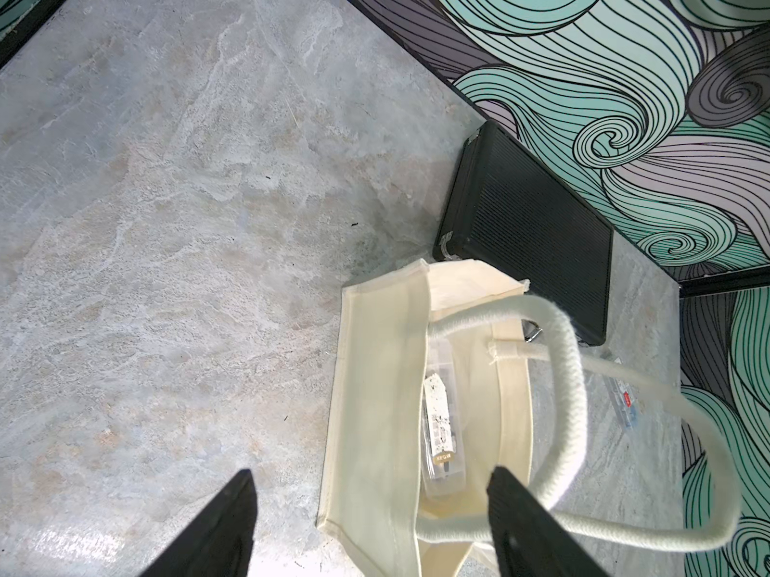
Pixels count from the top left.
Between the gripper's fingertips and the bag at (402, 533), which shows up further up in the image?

The gripper's fingertips

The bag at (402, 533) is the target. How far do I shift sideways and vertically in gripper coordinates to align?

2.0 cm right, then 14.6 cm down

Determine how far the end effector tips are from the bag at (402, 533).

About 16.1 cm

